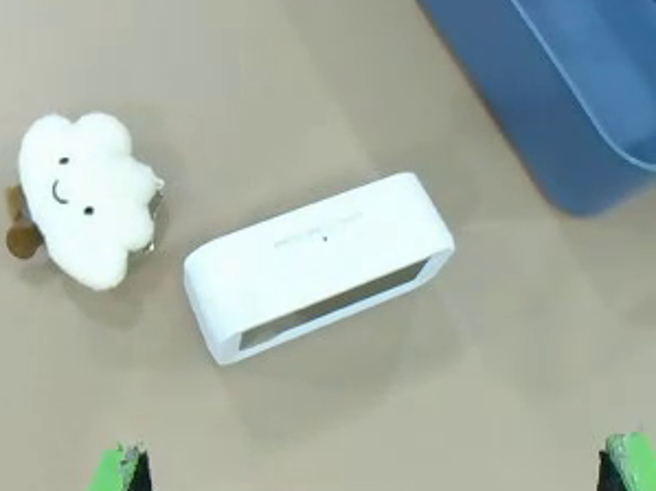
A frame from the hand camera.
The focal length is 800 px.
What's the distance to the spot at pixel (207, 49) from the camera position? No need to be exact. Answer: 20 inches
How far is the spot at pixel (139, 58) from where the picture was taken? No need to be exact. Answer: 19 inches
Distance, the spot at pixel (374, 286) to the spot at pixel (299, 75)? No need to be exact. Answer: 6 inches
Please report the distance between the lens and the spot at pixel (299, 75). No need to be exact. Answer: 20 inches
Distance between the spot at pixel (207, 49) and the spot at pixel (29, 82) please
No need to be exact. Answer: 5 inches
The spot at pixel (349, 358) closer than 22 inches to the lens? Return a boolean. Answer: True
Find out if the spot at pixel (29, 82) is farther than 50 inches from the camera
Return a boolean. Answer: False
